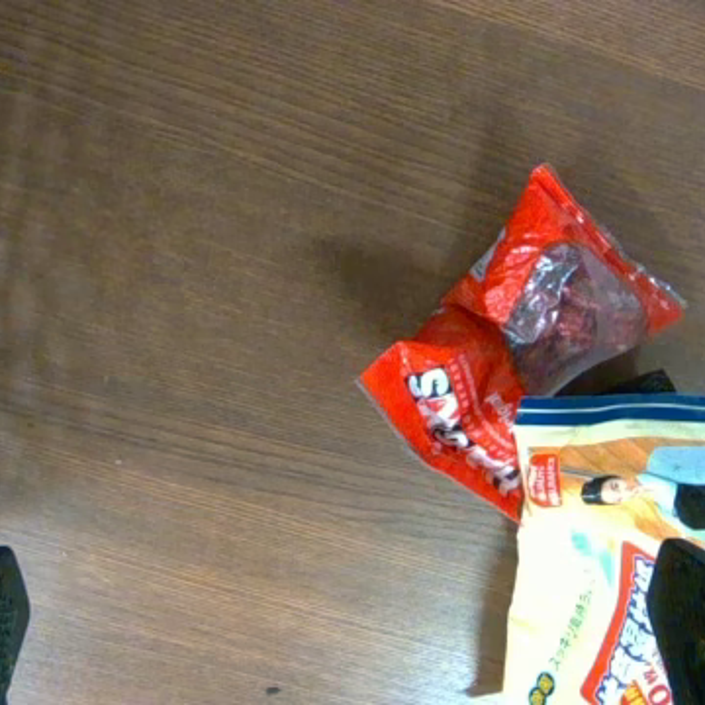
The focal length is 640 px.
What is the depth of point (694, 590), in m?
0.084
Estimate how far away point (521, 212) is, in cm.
30.7
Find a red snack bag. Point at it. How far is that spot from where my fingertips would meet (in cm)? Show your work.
Where the fingertips would meet: pixel (336, 578), depth: about 9.5 cm
Red snack bag: pixel (557, 304), depth: about 30.9 cm
Ahead = object depth - fingertip depth = 30.9 - 9.5 = 21.4 cm
Right of the fingertips: about 10.5 cm
Down from the fingertips: about -5.8 cm
Straight-line distance = sqrt(ahead^2 + right^2 + down^2) = sqrt(21.4^2 + 10.5^2 + (-5.8)^2) = 24.5 cm
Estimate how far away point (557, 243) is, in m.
0.303
